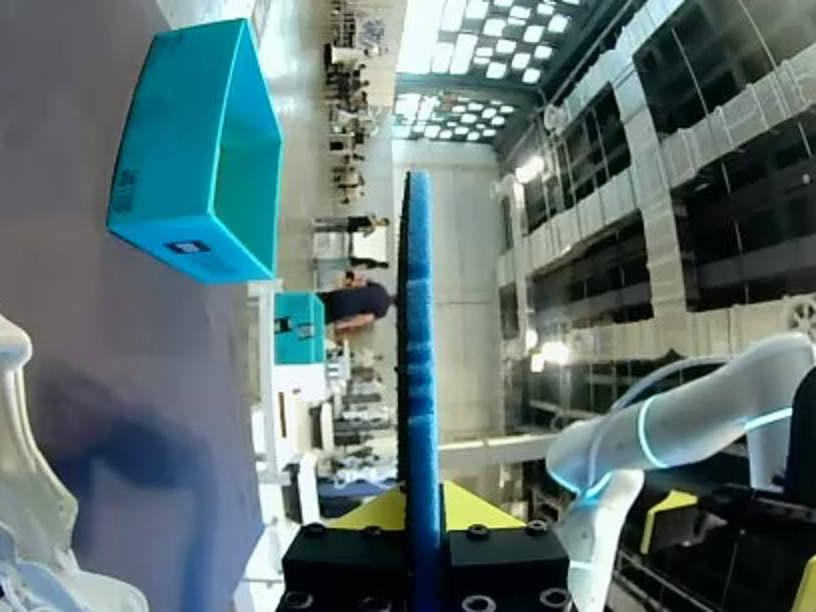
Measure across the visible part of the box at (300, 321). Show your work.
Actual span ~ 27.4 cm
Opposite edges: (300, 293), (300, 363)
Apparent span = 363 - 293 = 70 px
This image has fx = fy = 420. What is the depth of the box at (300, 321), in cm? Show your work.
Distance = focal length * actual span / apparent span = 420 * 27.4 / 70 = 164.4 cm
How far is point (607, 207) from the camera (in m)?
5.71
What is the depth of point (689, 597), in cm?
391.7
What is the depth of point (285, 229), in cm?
488.2
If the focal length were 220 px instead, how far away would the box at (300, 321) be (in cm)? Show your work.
Distance = focal length * actual span / apparent span = 220 * 27.4 / 70 = 86.1 cm
